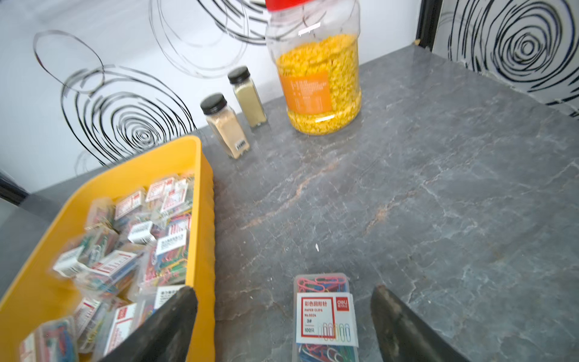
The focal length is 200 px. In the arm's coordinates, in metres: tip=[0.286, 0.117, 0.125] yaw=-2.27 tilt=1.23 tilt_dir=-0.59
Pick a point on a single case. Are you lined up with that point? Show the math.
Single case: pixel (325, 316)
Where the gripper would land if it went straight down: (318, 333)
Gap right in the image ≈ 0.007 m
Gap up in the image ≈ 0.011 m
Image right, in the arm's axes = (cos(yaw), sin(yaw)) = (cos(-2.27), sin(-2.27)) = (-0.644, -0.765)
Image up, in the arm's axes = (-sin(yaw), cos(yaw)) = (0.765, -0.644)
Move = gap right * image right + gap up * image up = 0.007 * (-0.644, -0.765) + 0.011 * (0.765, -0.644) = (0.004, -0.012) m
Goal = tip + move = (0.286, 0.117) + (0.004, -0.012) = (0.290, 0.105) m
Distance to move = sqrt(0.004^2 + (-0.012)^2) = 0.013 m
Lined up (within 0.02 m)? 0.013 < 0.02, so yes
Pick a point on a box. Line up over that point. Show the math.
Box: pixel (205, 219)
Where the gripper would land if it went straight down: (318, 333)
Gap right in the image ≈ -0.132 m
Gap up in the image ≈ 0.116 m
Image right, in the arm's axes = (cos(yaw), sin(yaw)) = (cos(-2.27), sin(-2.27)) = (-0.644, -0.765)
Image up, in the arm's axes = (-sin(yaw), cos(yaw)) = (0.765, -0.644)
Move = gap right * image right + gap up * image up = -0.132 * (-0.644, -0.765) + 0.116 * (0.765, -0.644) = (0.174, 0.026) m
Goal = tip + move = (0.286, 0.117) + (0.174, 0.026) = (0.460, 0.143) m
Distance to move = sqrt(0.174^2 + 0.026^2) = 0.176 m
Lined up before the move (within 0.02 m)? 0.176 >= 0.02, so no
